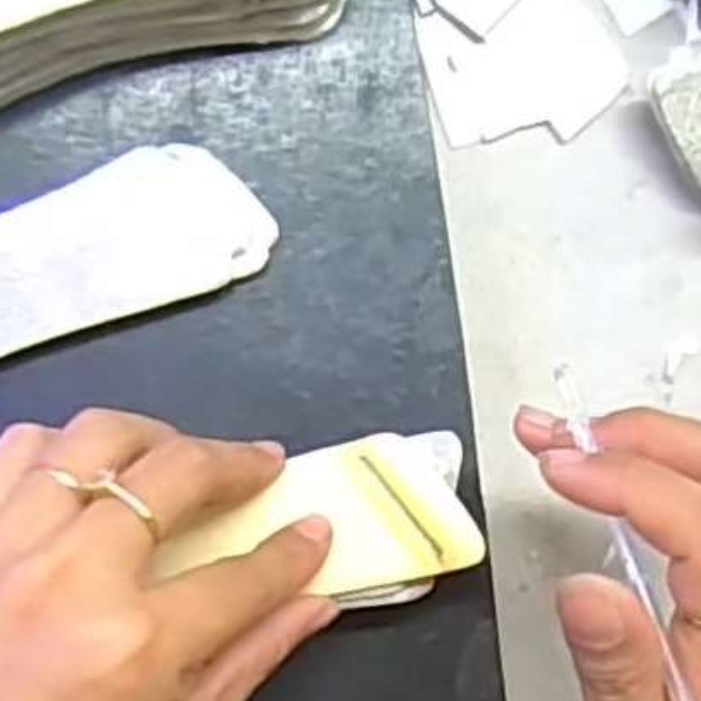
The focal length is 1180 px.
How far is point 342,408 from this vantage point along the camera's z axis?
359mm

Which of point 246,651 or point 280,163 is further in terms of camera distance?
point 280,163

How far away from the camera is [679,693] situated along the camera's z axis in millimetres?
260

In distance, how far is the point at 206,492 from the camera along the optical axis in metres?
0.284

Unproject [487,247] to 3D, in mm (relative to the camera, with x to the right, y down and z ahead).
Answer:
(44, -33, 386)

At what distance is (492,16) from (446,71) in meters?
0.023

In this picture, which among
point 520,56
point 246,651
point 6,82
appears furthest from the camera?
point 520,56

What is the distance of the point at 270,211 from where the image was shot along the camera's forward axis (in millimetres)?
361

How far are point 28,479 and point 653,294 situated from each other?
210mm

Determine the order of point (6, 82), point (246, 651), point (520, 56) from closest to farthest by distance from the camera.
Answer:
point (246, 651)
point (6, 82)
point (520, 56)

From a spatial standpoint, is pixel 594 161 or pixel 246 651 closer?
pixel 246 651

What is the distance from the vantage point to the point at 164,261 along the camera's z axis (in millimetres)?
350

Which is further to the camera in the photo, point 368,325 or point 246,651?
point 368,325

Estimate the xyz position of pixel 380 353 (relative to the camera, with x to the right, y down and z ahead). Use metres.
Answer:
(0.009, 0.001, 0.361)

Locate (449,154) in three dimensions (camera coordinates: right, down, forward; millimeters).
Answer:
(32, -63, 388)

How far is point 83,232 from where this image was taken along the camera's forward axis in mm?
350

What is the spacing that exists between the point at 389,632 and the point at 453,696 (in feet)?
0.092

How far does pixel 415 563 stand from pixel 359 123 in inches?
5.34

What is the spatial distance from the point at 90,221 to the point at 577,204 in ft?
0.510

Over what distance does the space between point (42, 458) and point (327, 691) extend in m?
0.120

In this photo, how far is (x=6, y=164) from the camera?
1.184ft

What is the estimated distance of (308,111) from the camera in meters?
0.365

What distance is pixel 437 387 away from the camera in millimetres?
360
